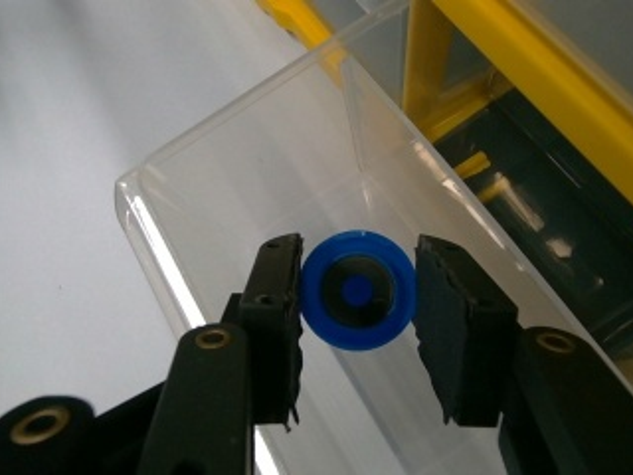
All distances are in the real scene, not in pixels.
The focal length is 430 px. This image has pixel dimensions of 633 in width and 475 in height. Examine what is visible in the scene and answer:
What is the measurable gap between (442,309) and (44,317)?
22.2 cm

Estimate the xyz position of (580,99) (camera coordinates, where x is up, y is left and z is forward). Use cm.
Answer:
(2.8, -5.5, 8.8)

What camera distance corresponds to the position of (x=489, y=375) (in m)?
0.07

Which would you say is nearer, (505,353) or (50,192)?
(505,353)

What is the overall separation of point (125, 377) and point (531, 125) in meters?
0.22

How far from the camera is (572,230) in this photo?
0.18m

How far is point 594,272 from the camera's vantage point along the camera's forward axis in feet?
0.57

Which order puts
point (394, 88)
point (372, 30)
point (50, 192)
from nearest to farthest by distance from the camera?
point (372, 30)
point (394, 88)
point (50, 192)

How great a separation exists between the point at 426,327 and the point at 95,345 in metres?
0.19

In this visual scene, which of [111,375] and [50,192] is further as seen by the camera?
[50,192]

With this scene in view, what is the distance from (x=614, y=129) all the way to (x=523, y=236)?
0.10 meters

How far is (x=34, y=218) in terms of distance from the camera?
246mm

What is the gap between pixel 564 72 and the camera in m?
0.09

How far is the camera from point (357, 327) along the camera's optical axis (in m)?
0.09

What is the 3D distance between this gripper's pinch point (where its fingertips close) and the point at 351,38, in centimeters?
6.8

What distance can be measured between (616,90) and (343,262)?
64 mm

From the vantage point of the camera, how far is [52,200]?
24.8 centimetres

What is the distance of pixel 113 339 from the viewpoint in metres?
0.21

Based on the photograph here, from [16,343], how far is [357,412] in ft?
0.59

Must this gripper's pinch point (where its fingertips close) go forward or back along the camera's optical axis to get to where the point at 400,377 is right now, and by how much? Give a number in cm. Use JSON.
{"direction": "forward", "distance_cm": 7.6}

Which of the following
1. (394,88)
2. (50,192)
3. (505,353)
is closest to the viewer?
(505,353)

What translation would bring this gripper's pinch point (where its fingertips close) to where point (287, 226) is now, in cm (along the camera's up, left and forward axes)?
(1.2, 2.3, 10.6)

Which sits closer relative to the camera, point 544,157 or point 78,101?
point 544,157

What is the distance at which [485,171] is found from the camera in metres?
0.19

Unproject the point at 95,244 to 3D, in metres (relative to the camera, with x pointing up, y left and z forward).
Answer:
(-0.004, 0.120, 0.234)

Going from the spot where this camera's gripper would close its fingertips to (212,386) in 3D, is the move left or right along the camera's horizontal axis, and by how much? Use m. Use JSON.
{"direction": "left", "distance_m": 0.023}

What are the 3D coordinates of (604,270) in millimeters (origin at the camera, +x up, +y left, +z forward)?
(-13, -117, 173)
